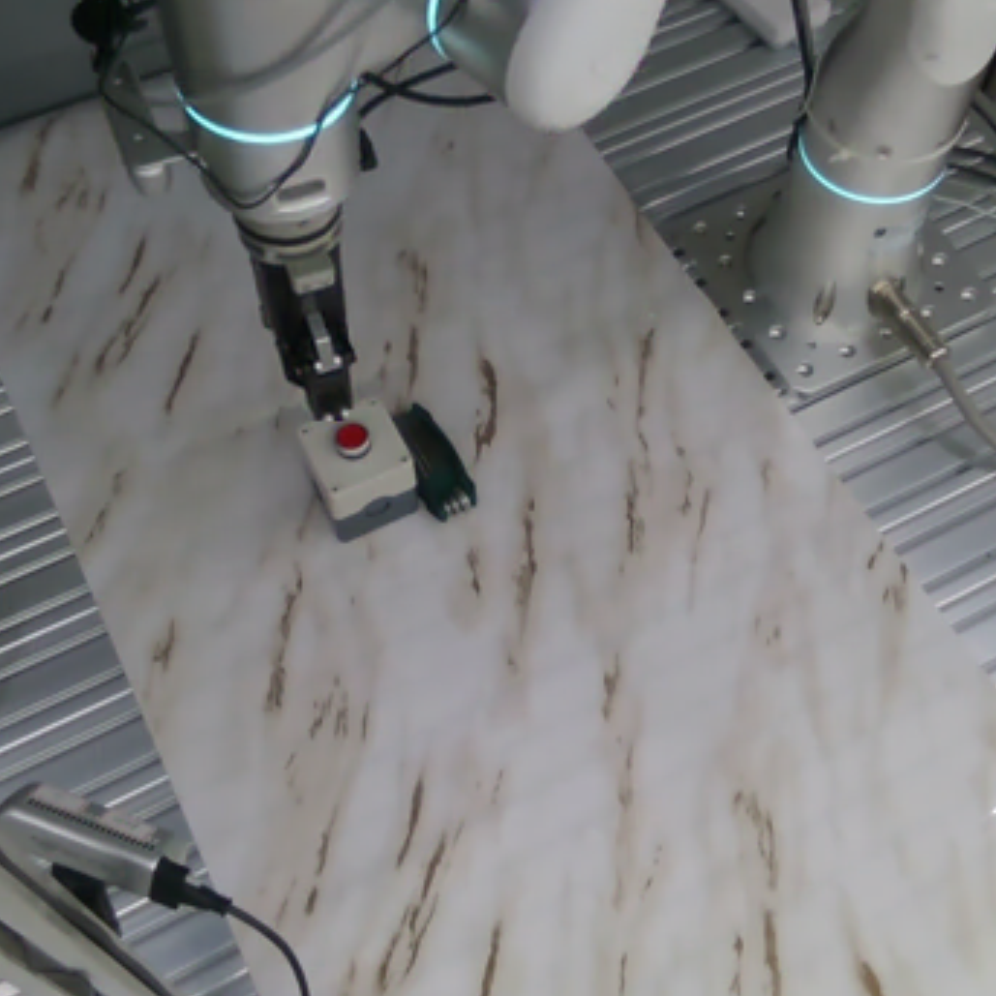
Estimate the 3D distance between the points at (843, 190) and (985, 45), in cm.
16.4
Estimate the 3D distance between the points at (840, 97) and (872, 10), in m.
0.081
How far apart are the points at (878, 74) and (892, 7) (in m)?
0.061
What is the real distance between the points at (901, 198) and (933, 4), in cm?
21.3
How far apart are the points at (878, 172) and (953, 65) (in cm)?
11.4
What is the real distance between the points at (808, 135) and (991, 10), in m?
0.194
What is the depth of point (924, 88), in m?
0.984
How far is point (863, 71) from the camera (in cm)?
99.6
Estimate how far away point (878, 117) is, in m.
1.017
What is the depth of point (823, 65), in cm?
104.4
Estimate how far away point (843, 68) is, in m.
1.013
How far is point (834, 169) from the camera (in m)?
1.081
